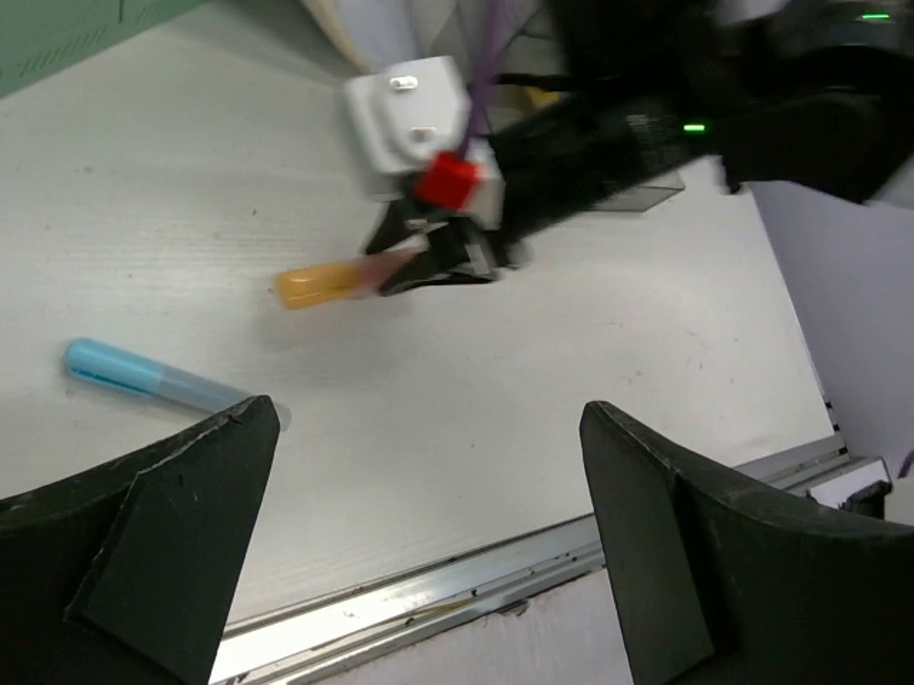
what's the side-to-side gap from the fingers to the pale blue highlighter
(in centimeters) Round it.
17 cm to the left
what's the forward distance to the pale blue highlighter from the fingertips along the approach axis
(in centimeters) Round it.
9 cm
